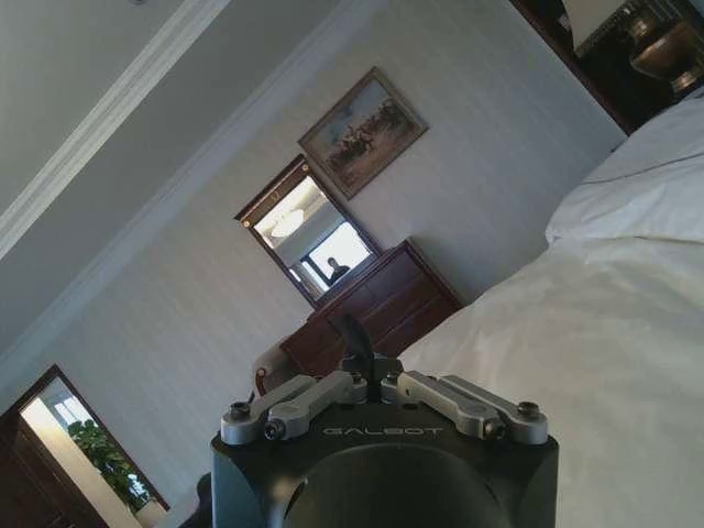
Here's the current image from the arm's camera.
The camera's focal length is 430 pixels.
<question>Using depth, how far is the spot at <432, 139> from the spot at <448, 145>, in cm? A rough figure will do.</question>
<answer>I get 12 cm.</answer>
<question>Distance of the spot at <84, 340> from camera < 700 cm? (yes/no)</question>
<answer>Yes.</answer>
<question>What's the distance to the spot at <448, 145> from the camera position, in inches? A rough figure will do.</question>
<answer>Maybe 123 in.</answer>
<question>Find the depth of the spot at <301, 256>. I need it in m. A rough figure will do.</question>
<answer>3.40 m, roughly.</answer>
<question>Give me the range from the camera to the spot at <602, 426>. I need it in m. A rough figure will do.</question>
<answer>0.42 m, roughly.</answer>
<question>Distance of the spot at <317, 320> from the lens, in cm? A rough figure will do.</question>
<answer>Roughly 297 cm.</answer>
